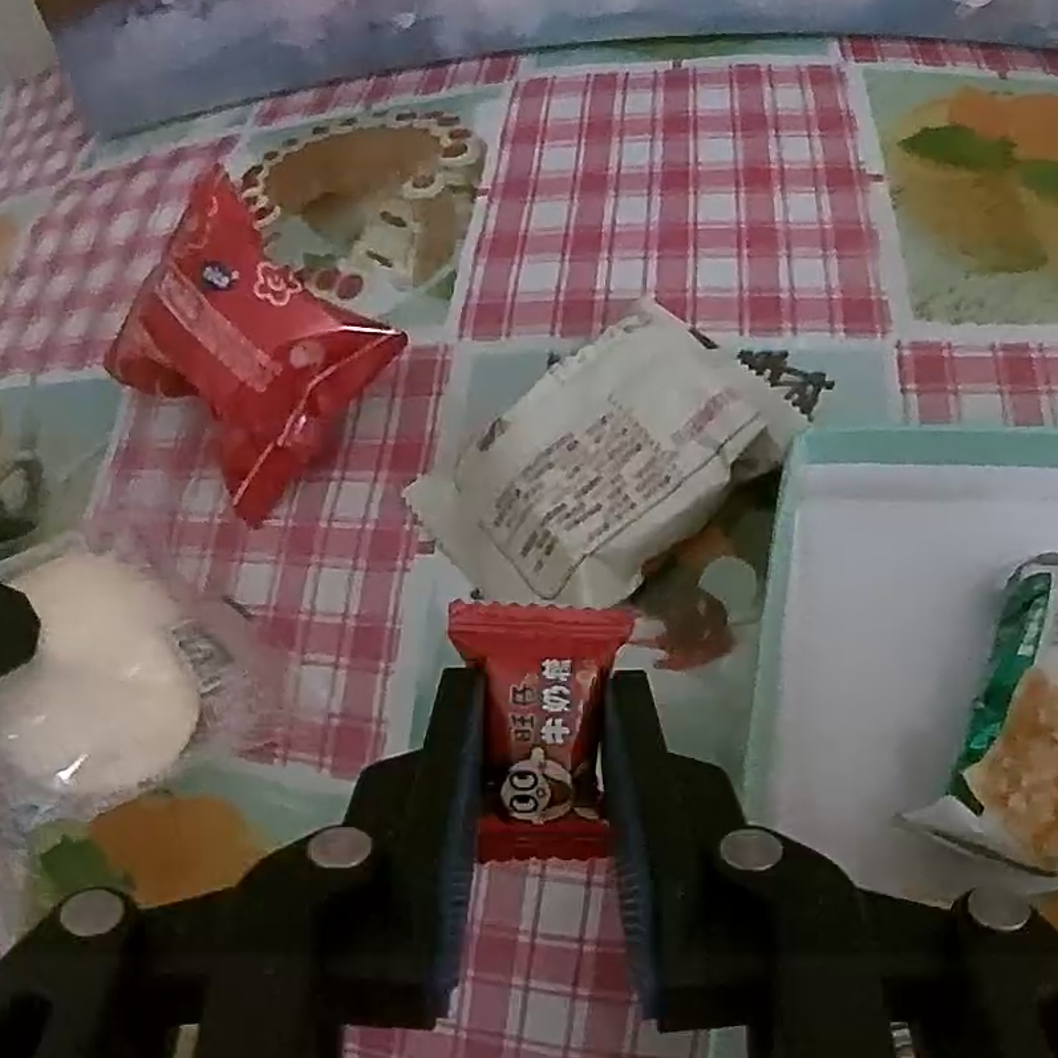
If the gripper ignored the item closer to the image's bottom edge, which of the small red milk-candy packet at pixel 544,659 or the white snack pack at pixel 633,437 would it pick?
The white snack pack.
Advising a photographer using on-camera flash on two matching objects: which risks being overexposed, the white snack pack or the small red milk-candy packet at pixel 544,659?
The small red milk-candy packet.
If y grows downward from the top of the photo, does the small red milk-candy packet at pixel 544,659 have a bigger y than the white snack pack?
Yes.
